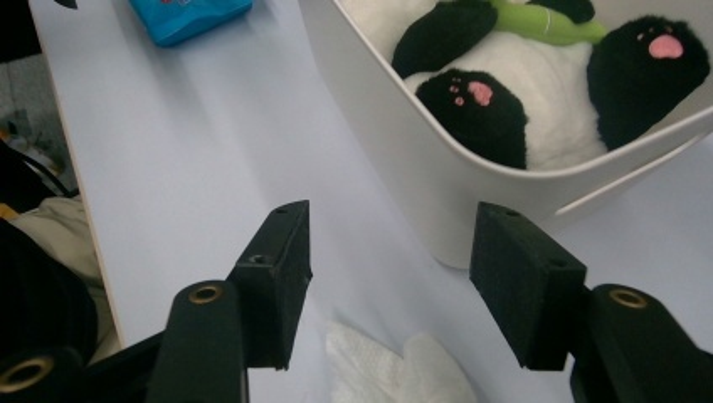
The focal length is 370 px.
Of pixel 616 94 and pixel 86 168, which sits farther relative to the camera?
pixel 86 168

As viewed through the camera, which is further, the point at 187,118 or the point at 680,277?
the point at 187,118

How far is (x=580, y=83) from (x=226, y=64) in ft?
1.016

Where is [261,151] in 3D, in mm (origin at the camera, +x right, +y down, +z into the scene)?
(-80, -44, 312)

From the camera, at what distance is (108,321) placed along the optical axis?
396 mm

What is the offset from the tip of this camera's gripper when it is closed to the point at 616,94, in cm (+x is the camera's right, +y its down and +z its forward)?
(11.5, -6.0, 6.0)

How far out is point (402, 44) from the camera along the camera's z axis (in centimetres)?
20.2

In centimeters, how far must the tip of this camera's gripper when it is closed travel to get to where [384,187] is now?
17.7

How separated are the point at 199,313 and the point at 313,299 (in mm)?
198

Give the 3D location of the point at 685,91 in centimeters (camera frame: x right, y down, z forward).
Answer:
(14.9, -5.1, 16.4)

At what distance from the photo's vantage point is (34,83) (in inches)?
54.80

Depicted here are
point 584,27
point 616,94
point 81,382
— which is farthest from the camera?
point 584,27

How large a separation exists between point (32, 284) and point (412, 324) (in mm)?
368

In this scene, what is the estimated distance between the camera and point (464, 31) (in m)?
0.183

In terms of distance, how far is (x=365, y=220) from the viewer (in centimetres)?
27.7

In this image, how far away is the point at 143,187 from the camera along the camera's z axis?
30.8 centimetres

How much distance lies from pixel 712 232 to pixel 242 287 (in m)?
0.320

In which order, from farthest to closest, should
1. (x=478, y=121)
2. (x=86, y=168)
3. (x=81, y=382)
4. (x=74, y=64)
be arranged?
(x=74, y=64) → (x=86, y=168) → (x=478, y=121) → (x=81, y=382)

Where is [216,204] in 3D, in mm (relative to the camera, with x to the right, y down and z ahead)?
(-113, 1, 294)

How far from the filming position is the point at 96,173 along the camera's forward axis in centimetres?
32.0

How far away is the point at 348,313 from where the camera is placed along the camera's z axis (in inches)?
9.80

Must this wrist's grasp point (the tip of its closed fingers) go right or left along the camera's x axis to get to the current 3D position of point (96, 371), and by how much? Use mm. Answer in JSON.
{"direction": "left", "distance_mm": 51}

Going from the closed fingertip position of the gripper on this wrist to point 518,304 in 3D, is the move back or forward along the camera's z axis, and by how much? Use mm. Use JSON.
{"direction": "back", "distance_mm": 33}

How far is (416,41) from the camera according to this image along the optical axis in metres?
0.193

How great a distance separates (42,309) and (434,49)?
41.6 centimetres

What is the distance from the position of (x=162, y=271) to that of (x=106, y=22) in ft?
1.037

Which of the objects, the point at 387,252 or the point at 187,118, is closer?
the point at 387,252
